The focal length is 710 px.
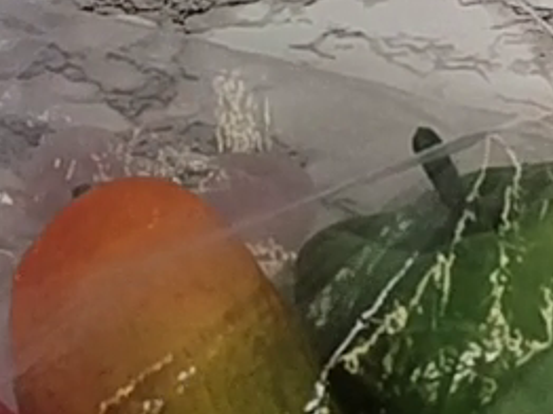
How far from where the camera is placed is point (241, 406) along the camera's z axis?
0.107 meters

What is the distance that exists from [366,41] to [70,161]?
0.264 feet

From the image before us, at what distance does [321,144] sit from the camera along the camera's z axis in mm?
174

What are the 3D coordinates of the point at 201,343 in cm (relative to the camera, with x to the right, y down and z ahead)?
(-1.2, 2.1, 11.2)

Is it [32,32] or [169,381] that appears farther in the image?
[32,32]

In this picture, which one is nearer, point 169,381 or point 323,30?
point 169,381

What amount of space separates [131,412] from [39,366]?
0.066 feet

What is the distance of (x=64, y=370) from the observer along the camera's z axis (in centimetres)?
11.4

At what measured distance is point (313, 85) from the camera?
17.8 centimetres

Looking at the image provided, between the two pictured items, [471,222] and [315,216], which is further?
[315,216]

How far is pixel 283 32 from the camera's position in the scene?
180mm

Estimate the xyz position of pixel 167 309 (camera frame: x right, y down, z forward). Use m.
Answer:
(-0.018, 0.017, 0.116)

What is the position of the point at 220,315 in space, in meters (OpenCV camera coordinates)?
(-0.009, 0.017, 0.114)

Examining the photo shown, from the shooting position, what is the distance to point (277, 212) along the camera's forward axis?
16.8cm

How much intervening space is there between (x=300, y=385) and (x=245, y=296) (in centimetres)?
1.7

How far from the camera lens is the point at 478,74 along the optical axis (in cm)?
18.5

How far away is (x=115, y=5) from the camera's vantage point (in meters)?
0.175

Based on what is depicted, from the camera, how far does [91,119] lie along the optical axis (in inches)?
6.61

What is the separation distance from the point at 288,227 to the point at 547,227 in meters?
0.066
